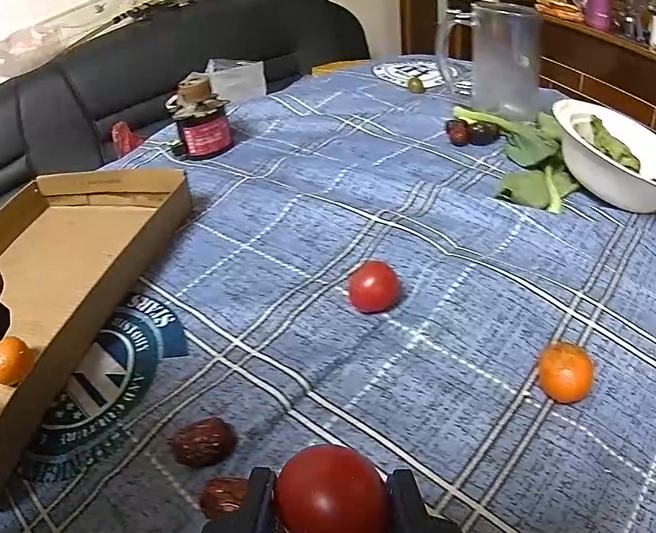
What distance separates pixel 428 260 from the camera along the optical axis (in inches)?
11.73

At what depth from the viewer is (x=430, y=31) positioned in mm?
1460

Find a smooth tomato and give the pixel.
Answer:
(333, 504)

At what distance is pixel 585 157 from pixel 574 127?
58 mm

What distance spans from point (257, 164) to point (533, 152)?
27.1 cm

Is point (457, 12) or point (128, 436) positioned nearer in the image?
point (128, 436)

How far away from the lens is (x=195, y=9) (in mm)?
1160

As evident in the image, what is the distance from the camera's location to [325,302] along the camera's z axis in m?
0.284

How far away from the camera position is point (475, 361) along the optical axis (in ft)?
0.791

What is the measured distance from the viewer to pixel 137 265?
31.6cm

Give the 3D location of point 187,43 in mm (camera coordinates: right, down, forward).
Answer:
(-387, -655, 1143)

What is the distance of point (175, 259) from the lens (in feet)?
1.115

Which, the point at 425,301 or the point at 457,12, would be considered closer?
the point at 425,301

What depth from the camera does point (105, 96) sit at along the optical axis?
1.072 meters

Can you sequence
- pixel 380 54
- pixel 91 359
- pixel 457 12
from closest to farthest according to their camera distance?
1. pixel 91 359
2. pixel 457 12
3. pixel 380 54

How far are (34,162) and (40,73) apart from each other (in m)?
0.267

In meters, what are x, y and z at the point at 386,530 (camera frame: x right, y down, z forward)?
(0.014, 0.063, 0.095)

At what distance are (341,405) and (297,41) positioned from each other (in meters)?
1.316
